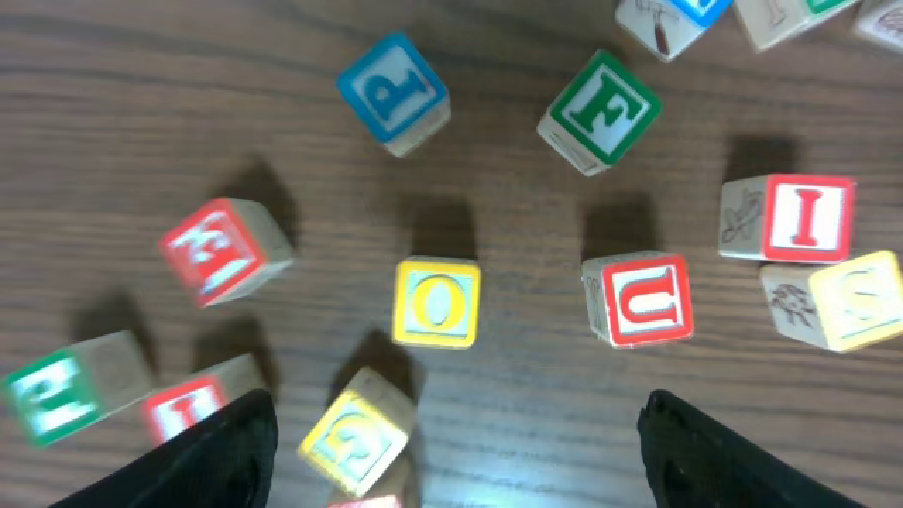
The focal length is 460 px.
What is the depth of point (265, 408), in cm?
9.2
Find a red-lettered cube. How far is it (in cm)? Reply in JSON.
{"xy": [227, 249], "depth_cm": 16.5}
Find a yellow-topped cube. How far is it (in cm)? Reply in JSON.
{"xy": [438, 281], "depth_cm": 16.3}
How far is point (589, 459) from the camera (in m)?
0.20
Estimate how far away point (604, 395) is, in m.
0.19
